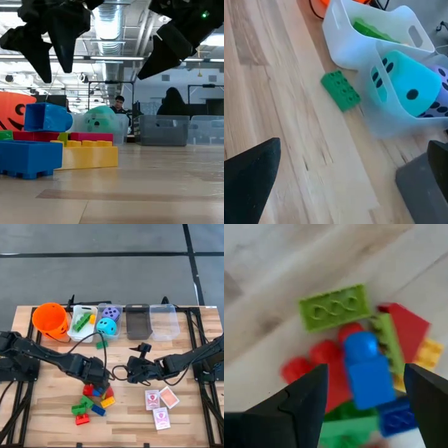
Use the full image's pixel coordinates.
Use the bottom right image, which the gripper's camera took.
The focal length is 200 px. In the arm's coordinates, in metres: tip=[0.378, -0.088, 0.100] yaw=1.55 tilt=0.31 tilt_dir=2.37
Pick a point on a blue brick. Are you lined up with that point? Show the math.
Blue brick: at (367, 370)
Spot straight below the gripper: (348, 353)
Error right in the image ≈ 0.013 m
Error up in the image ≈ -0.013 m
Image right, in the arm's axes = (cos(yaw), sin(yaw)) = (cos(1.55), sin(1.55)) = (0.021, 1.000)
Image up, in the arm's axes = (-sin(yaw), cos(yaw)) = (-1.000, 0.021)
Move = error right × image right + error up × image up = 0.013 × (0.021, 1.000) + (-0.013) × (-1.000, 0.021) = (0.013, 0.013) m
Goal = tip + move = (0.378, -0.088) + (0.013, 0.013) = (0.391, -0.075) m
Distance to move = √(0.013² + 0.013²) = 0.018 m
Lined up (within 0.02 m)? 0.018 < 0.02, so yes
